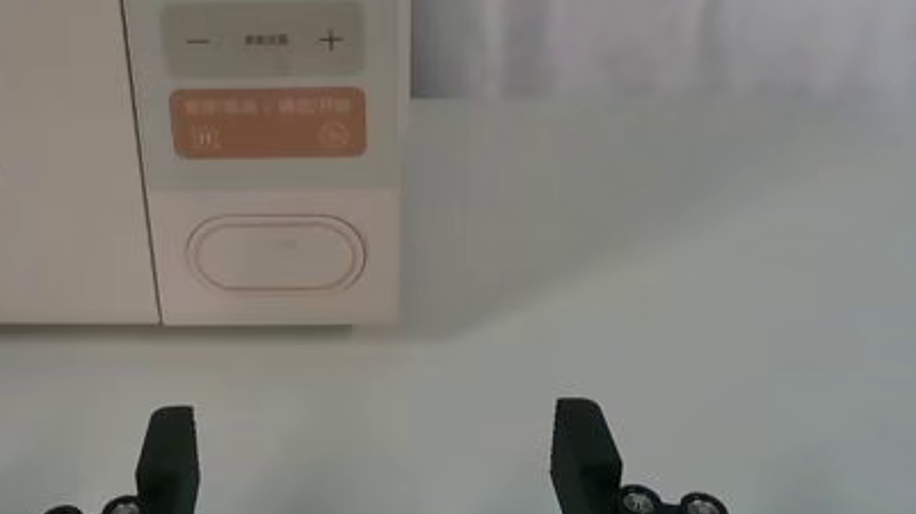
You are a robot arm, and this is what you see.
1. For my lab report, what is the width of the orange key in centimeters? Use a full sentence.
The physical width of the orange key comes out to 2.2 cm.
2. Determine the length of the orange key. Measure in centimeters. Use a full sentence.
The maximum extent of the orange key is roughly 5.9 cm.
3. The pill-shaped button — how long is it in centimeters? Use a full sentence.
Tip to tip, the pill-shaped button measures about 5.8 cm.
